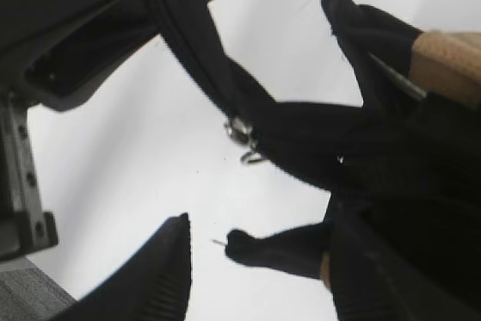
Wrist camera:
Could you tell me the side and height adjustment to line the gripper up with the zipper located at (194, 46), in centimetres? Just the number. Count right and up as positive.
=> -1.8, +5.4
Can you tell how far the zipper located at (194, 46) is from the camera, in centimetres? Just the number.
=> 11.7
